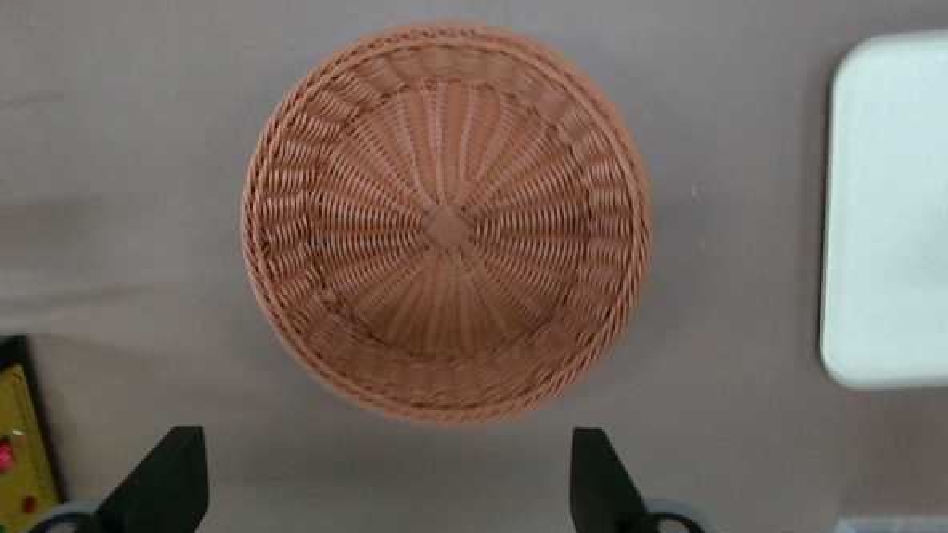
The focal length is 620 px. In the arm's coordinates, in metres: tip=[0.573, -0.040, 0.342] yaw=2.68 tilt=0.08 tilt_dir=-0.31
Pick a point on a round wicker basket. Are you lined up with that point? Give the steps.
Round wicker basket: at (447, 218)
Going straight down, the gripper lands at: (453, 231)
Error right in the picture ≈ -0.004 m
Error up in the picture ≈ 0.010 m
Picture right, in the arm's axes = (cos(yaw), sin(yaw)) = (cos(2.68), sin(2.68)) = (-0.895, 0.445)
Picture up, in the arm's axes = (-sin(yaw), cos(yaw)) = (-0.445, -0.895)
Move = error right × picture right + error up × picture up = -0.004 × (-0.895, 0.445) + 0.010 × (-0.445, -0.895) = (-0.001, -0.011) m
New position = tip + move = (0.573, -0.040) + (-0.001, -0.011) = (0.572, -0.051) m
Distance to move = √((-0.001)² + (-0.011)²) = 0.011 m
Lined up (within 0.02 m)? 0.011 < 0.02, so yes
